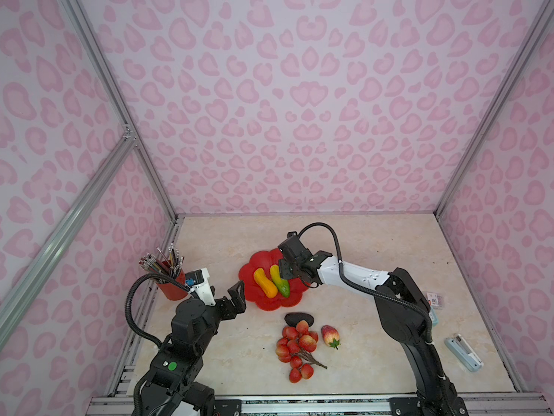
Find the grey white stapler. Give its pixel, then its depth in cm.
(457, 343), 84.8 cm
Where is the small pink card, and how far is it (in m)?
(433, 300), 0.940 m
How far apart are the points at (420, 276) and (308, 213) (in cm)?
52.5
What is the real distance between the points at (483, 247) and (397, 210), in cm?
37.3
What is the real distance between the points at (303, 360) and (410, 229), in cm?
72.2
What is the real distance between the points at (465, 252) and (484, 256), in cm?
11.0
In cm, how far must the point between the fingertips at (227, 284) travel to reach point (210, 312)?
12.5
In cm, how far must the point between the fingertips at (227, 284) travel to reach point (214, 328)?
15.0
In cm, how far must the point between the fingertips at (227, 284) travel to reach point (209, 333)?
16.8
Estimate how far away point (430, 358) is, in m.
0.602
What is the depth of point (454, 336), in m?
0.881
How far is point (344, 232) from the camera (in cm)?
117.9
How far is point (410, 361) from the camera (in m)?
0.630
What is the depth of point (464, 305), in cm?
96.2
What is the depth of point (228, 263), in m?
1.075
